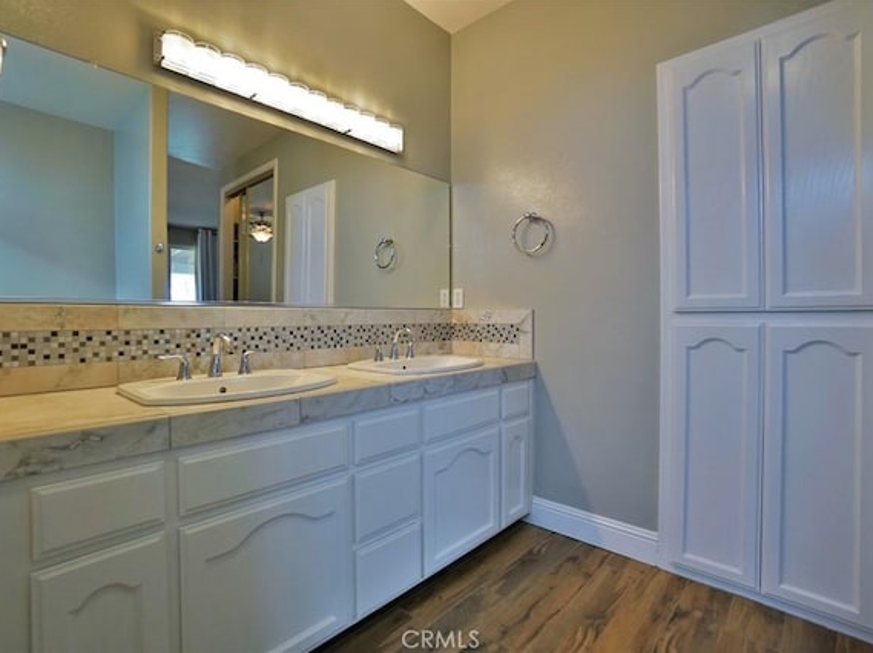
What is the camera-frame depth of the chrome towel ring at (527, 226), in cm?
220.3
